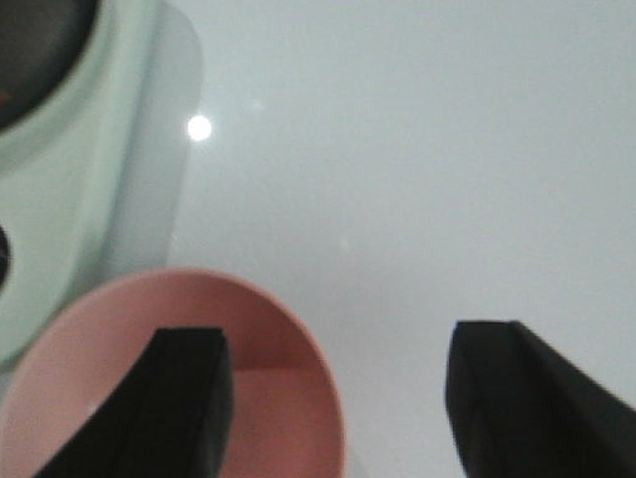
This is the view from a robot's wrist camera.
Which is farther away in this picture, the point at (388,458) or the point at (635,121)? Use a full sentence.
Measured from the camera, the farther of the point at (388,458) and the point at (635,121) is the point at (635,121).
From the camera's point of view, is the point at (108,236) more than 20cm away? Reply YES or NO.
YES
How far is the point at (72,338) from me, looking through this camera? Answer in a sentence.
The distance between the camera and the point at (72,338) comes out to 23.3cm.
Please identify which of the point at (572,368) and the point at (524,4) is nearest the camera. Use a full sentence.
In the comparison between the point at (572,368) and the point at (524,4), the closer to the camera is the point at (572,368).
